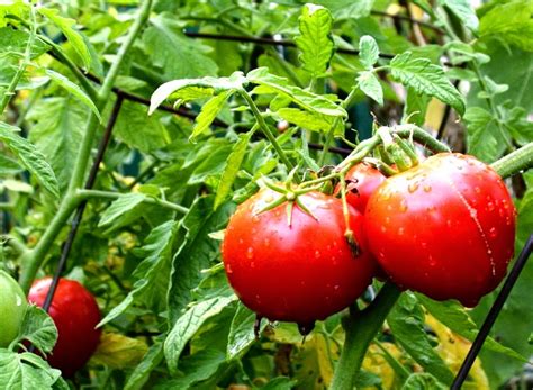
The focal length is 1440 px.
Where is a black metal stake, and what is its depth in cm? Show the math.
Position in the image: (83, 203)
Edges: (45, 309), (119, 93)
Size in the image = sqrt((119 - 45)**2 + (309 - 93)**2) = 228 px
True size ~ 14.8 cm
Distance = focal length * true size / size in the image = 1440 * 14.8 / 228 = 93.5 cm
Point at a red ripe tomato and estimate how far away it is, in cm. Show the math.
Position in the image: (295, 259)
Edges: (223, 242), (371, 275)
Size in the image = sqrt((371 - 223)**2 + (275 - 242)**2) = 152 px
True size ~ 7.1 cm
Distance = focal length * true size / size in the image = 1440 * 7.1 / 152 = 67.3 cm
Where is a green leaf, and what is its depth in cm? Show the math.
Position in the image: (195, 251)
Edges: (170, 320), (213, 197)
Size in the image = sqrt((213 - 170)**2 + (320 - 197)**2) = 130 px
True size ~ 7.8 cm
Distance = focal length * true size / size in the image = 1440 * 7.8 / 130 = 86.4 cm
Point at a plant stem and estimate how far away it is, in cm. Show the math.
Position in the image: (122, 195)
Edges: (77, 191), (188, 209)
Size in the image = sqrt((188 - 77)**2 + (209 - 191)**2) = 112 px
True size ~ 7.4 cm
Distance = focal length * true size / size in the image = 1440 * 7.4 / 112 = 95.1 cm
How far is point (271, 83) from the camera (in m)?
0.679
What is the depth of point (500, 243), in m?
0.660
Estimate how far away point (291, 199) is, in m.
0.663
